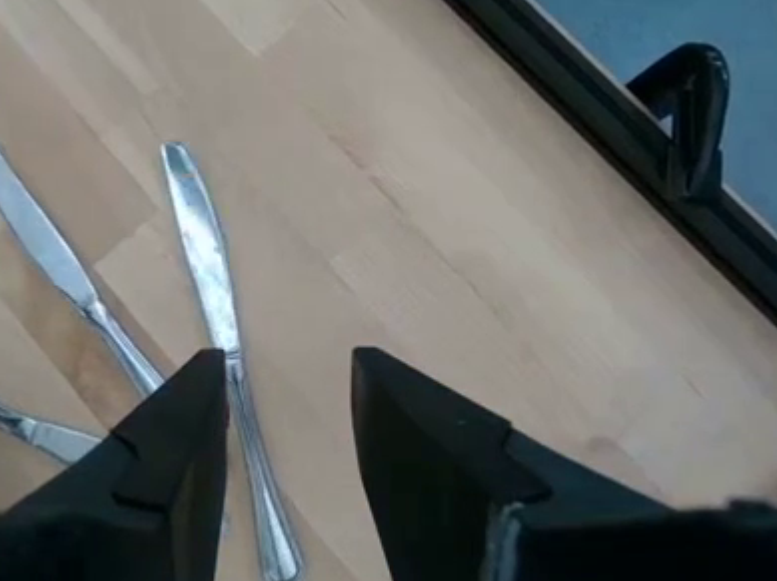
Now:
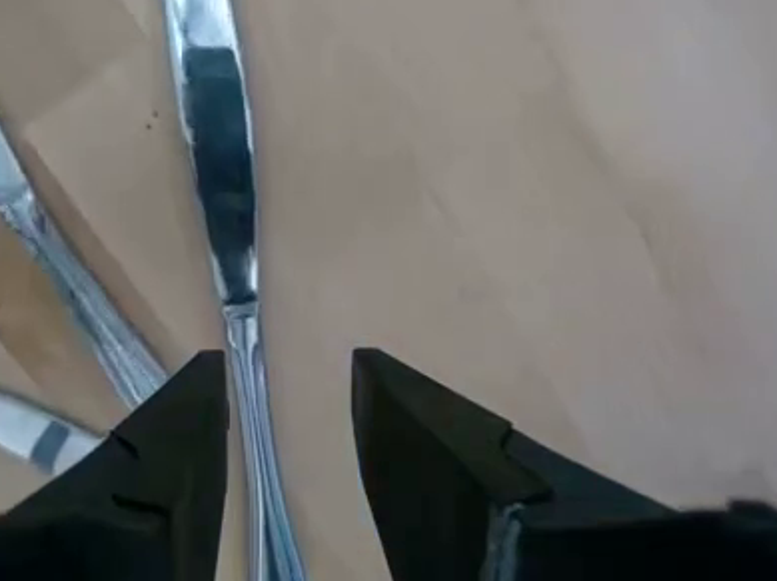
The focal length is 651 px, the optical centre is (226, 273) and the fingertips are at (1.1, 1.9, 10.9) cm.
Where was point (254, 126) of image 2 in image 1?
[225, 247]
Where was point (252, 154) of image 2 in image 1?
[226, 263]
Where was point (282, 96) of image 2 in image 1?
[235, 228]
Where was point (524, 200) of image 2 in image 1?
[392, 275]
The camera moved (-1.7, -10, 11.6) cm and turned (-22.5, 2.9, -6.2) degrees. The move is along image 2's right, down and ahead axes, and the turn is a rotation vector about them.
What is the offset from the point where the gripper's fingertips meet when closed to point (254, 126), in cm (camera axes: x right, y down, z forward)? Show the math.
Same point in image 1: (225, 247)
Lens distortion: small
Corrected for the turn = (225, 247) rotated by (22.5, -2.9, 6.2) degrees = (208, -29)
Disparity in y = -29 − 126 = -155 px
Pixels from centre = -29 − 273 = -302 px
Depth = (focal length × move down − pixels from centre × move ahead) / disparity = (651 × (-10) − (-302) × 11.6) / (-155) = (-6510 − (-3503.2)) / (-155) = -3006.8 / (-155) = 19.4 cm
Right of the camera = (x − centre x) × depth / focal length = (254 − 226) × 19.4 / 651 = 0.8 cm
Down from the camera = (y − centre y) × depth / focal length = (126 − 273) × 19.4 / 651 = -4.4 cm
Offset = (right, down, depth) − fingertips = (0.8, -4.4, 19.4) − (1.1, 1.9, 10.9) = (-0.3, -6.3, 8.5) cm
Between the fingers? no
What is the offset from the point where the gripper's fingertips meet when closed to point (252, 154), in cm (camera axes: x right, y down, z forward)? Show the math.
Same point in image 1: (226, 263)
Lens distortion: small
Corrected for the turn = (226, 263) rotated by (22.5, -2.9, 6.2) degrees = (207, -10)
Disparity in y = -10 − 154 = -164 px
Pixels from centre = -10 − 273 = -283 px
Depth = (focal length × move down − pixels from centre × move ahead) / disparity = (651 × (-10) − (-283) × 11.6) / (-164) = (-6510 − (-3282.8)) / (-164) = -3227.2 / (-164) = 19.7 cm
Right of the camera = (x − centre x) × depth / focal length = (252 − 226) × 19.7 / 651 = 0.8 cm
Down from the camera = (y − centre y) × depth / focal length = (154 − 273) × 19.7 / 651 = -3.6 cm
Offset = (right, down, depth) − fingertips = (0.8, -3.6, 19.7) − (1.1, 1.9, 10.9) = (-0.3, -5.5, 8.8) cm
Between the fingers? no
